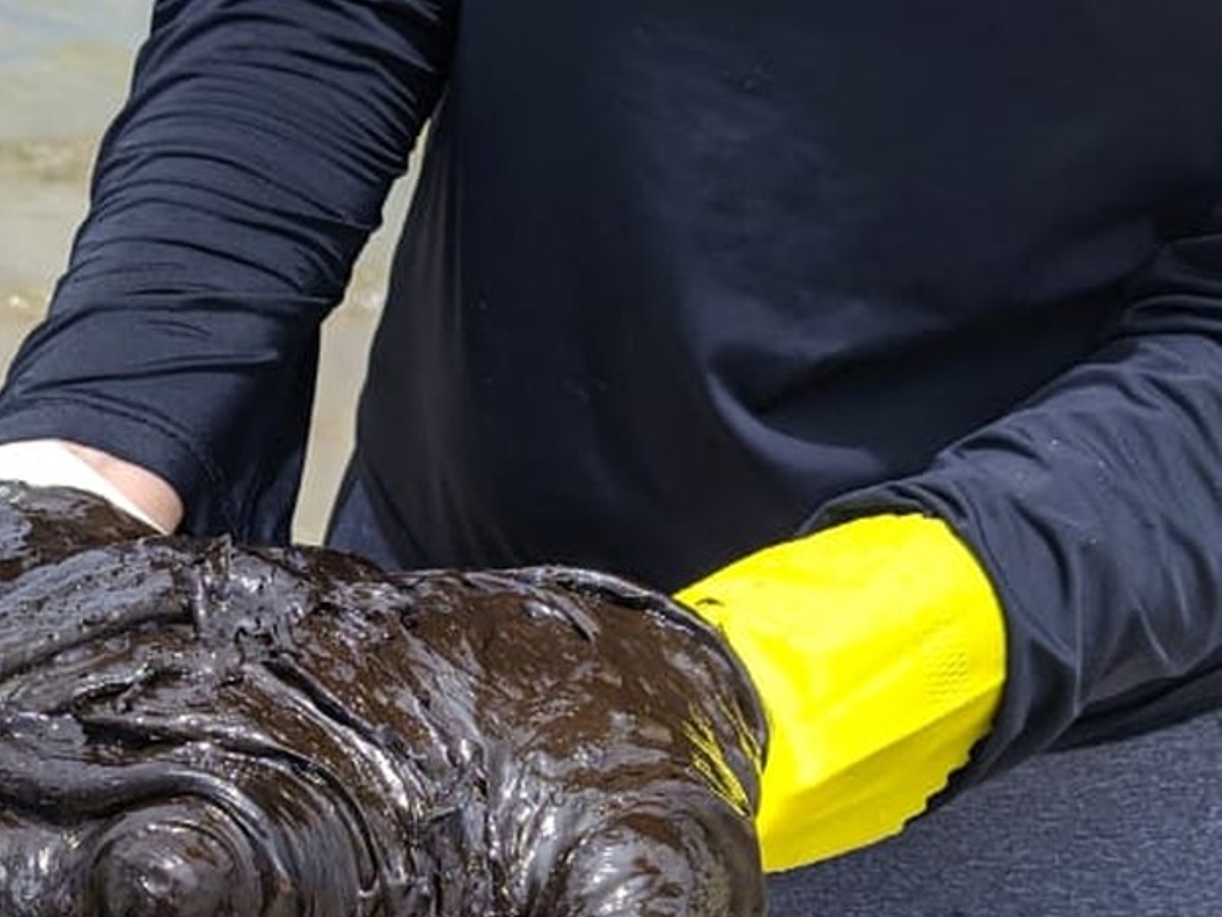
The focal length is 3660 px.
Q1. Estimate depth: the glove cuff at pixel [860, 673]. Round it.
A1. 41 in

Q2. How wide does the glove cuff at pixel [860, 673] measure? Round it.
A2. 4 in

